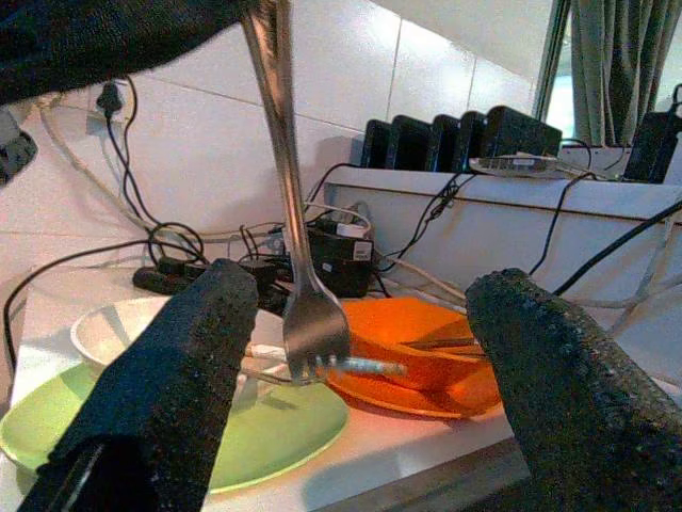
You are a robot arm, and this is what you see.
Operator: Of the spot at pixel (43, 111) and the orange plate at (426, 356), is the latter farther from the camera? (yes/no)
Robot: No
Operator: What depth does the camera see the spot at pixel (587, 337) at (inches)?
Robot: Roughly 2.7 inches.
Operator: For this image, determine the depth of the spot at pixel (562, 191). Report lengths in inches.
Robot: 19.7 inches or so.
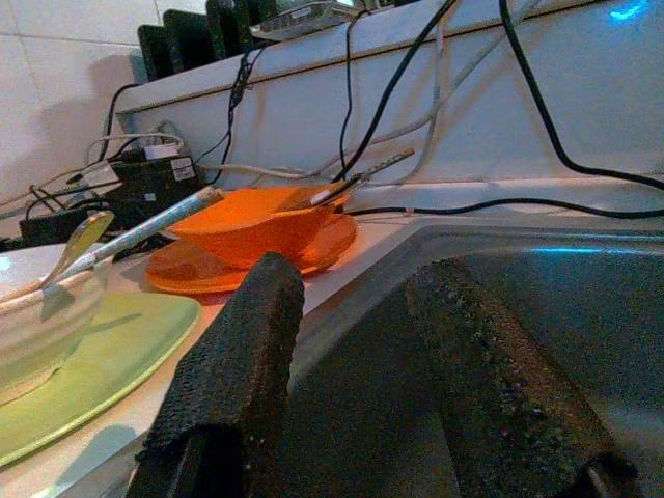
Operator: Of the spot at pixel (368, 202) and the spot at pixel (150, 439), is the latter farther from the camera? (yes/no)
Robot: No
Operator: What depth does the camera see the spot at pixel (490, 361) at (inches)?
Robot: Roughly 2.6 inches.
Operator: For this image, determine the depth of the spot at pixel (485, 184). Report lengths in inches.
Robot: 18.4 inches or so.
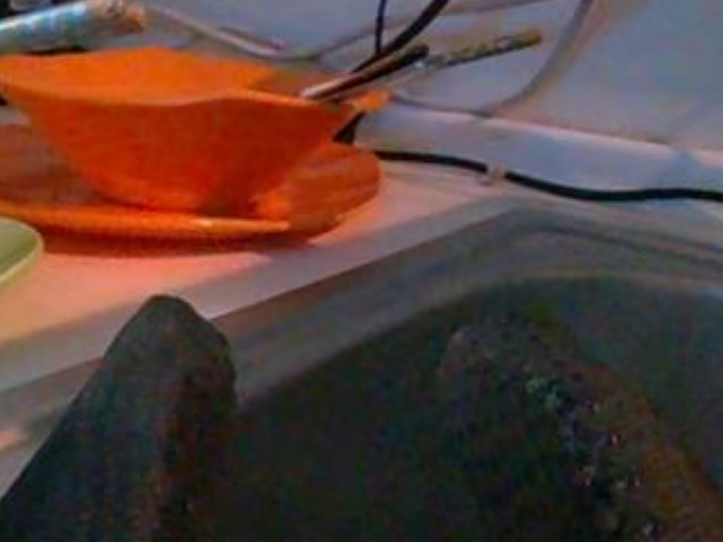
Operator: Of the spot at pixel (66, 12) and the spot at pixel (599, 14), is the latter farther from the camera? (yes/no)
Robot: Yes
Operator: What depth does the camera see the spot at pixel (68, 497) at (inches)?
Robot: Roughly 2.6 inches.
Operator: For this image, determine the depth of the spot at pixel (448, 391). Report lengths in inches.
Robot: 4.2 inches or so.
